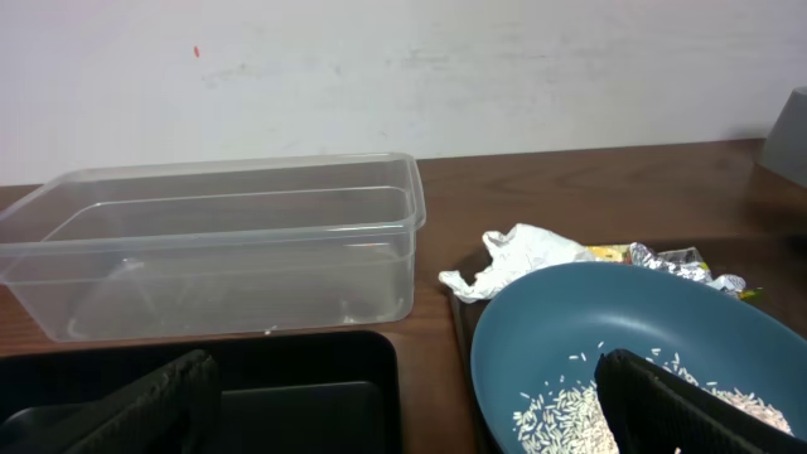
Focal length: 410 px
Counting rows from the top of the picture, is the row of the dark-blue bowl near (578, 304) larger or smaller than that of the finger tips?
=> smaller
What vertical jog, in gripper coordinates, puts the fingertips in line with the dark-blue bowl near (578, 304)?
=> 4.6 inches down
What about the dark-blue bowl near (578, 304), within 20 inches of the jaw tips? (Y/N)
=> Y
